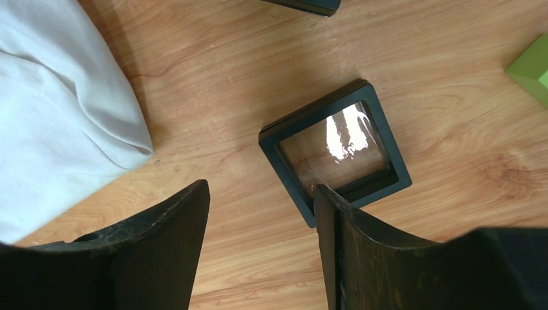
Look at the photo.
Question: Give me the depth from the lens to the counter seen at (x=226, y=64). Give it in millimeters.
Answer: approximately 163 mm

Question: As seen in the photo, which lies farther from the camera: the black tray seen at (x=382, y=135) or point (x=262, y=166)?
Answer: point (x=262, y=166)

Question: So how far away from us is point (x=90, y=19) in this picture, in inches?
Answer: approximately 5.7 in

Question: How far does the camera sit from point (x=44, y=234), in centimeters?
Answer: approximately 22.6 cm

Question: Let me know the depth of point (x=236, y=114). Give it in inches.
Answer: approximately 6.9 in

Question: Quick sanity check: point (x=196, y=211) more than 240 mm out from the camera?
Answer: no

